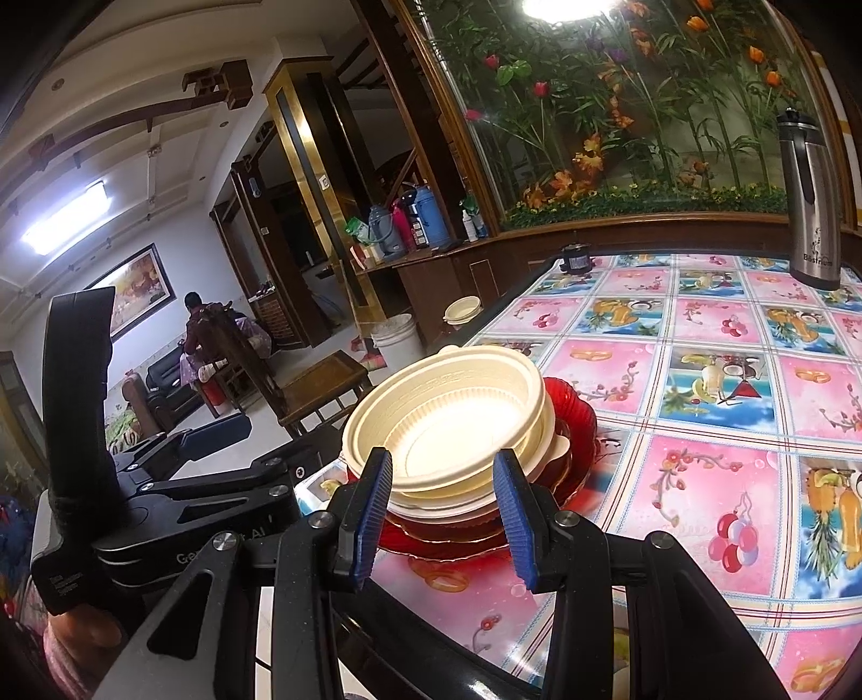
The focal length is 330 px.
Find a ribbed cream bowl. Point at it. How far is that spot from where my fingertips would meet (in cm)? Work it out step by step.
Where the fingertips would meet: at (442, 461), depth ≈ 12.9 cm
Ribbed cream bowl: at (462, 404), depth ≈ 27.1 cm
Ahead = object depth - fingertip depth = 27.1 - 12.9 = 14.2 cm
Right of the fingertips ≈ 1.8 cm
Down from the fingertips ≈ -0.8 cm
Straight-line distance = √(ahead² + right² + down²) = √(14.2² + 1.8² + (-0.8)²) = 14.3 cm
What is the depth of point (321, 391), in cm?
125.1
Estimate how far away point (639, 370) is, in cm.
31.2
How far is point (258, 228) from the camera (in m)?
3.121
